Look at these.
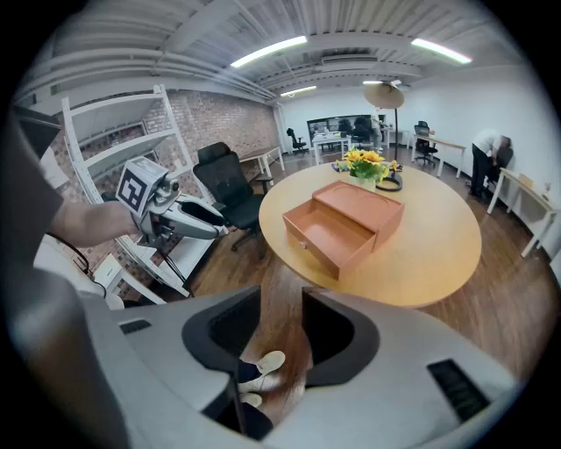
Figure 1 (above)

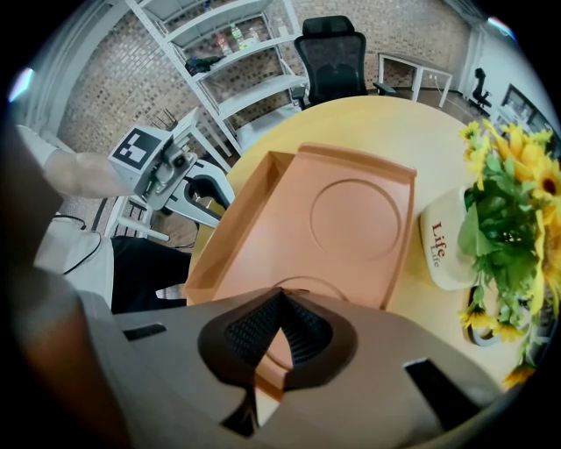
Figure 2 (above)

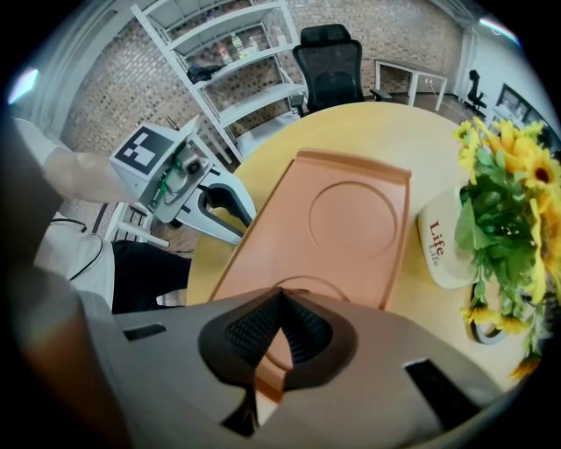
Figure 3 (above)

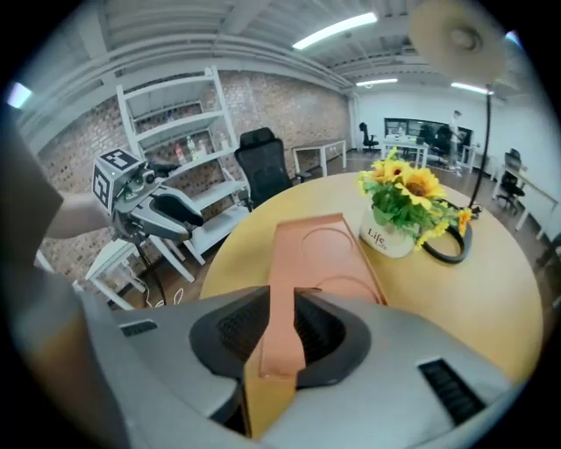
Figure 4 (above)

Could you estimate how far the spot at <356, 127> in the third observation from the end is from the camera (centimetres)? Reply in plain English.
Looks like 22.4 centimetres.
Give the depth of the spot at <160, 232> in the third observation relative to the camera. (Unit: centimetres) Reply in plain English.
167.4 centimetres or so.
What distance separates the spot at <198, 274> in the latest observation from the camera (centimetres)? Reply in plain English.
125.3 centimetres.
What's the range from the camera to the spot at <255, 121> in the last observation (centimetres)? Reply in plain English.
I'd say 193.7 centimetres.
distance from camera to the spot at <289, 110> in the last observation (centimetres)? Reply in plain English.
Roughly 232.2 centimetres from the viewpoint.
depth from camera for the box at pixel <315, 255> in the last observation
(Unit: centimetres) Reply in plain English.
About 17.9 centimetres from the camera.
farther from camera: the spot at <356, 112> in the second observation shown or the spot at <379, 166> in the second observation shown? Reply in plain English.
It would be the spot at <356, 112> in the second observation shown.
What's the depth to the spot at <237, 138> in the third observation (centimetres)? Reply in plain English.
The camera is 162.7 centimetres from the spot at <237, 138> in the third observation.
